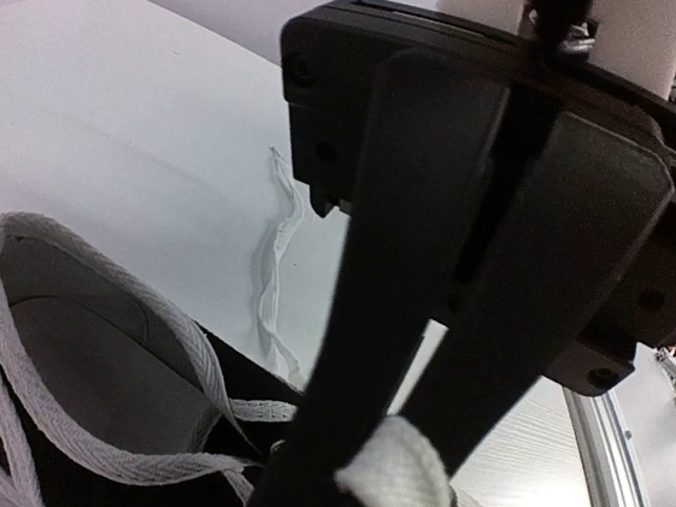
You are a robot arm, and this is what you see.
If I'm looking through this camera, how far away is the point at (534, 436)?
290 mm
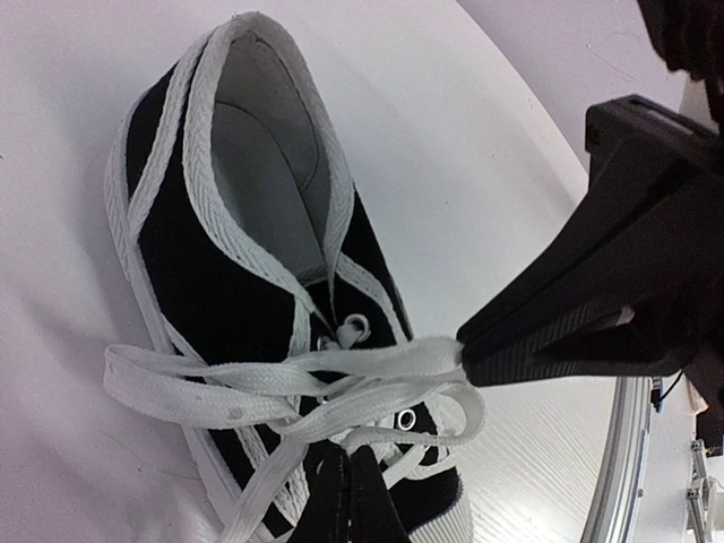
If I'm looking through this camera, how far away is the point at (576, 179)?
468 mm
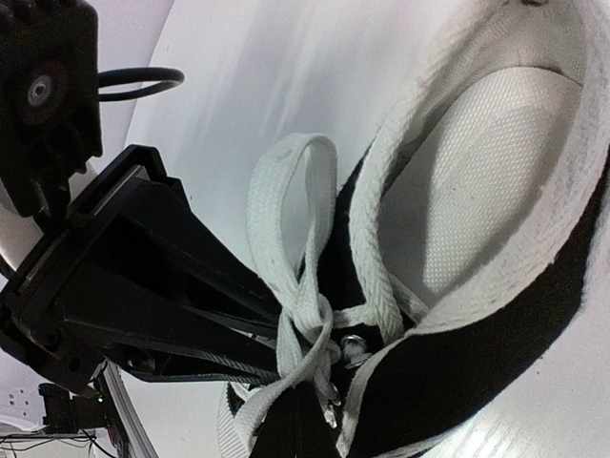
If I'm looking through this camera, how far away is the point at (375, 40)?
157 mm
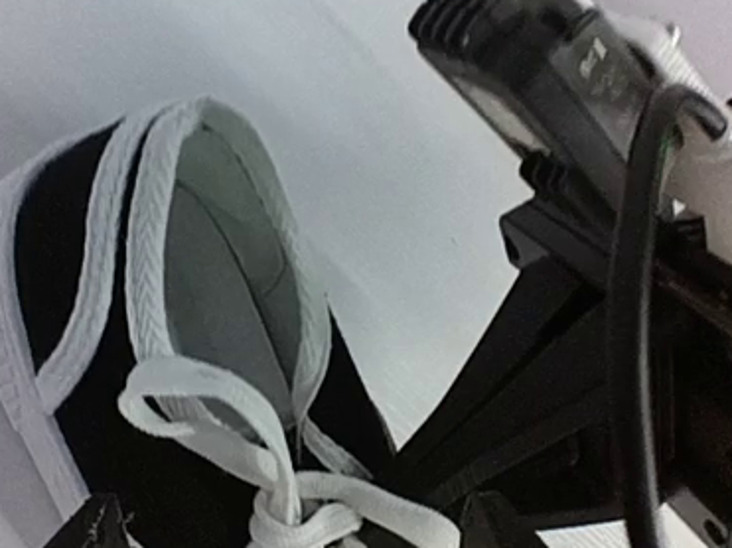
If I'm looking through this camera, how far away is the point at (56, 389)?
132 mm
